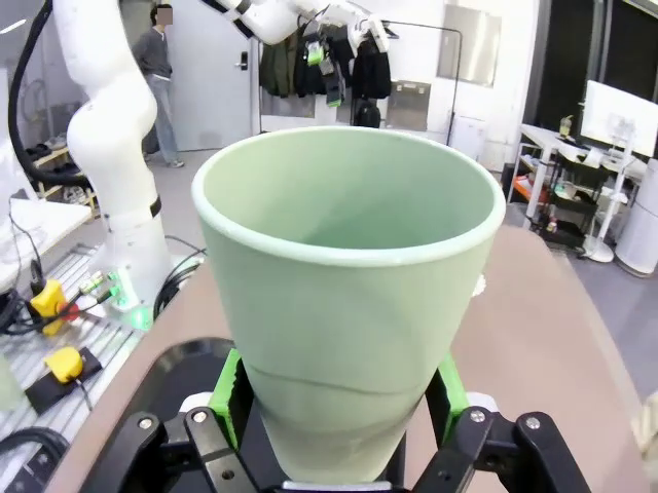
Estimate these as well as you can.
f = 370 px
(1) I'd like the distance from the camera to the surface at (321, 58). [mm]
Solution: 537 millimeters
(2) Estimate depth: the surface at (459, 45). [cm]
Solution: 316.8 centimeters
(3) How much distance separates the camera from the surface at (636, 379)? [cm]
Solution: 134.2 centimeters
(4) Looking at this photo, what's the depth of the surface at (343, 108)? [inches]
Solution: 145.1 inches
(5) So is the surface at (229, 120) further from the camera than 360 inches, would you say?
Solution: no
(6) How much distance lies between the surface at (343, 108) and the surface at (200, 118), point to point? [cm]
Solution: 161.6 centimeters
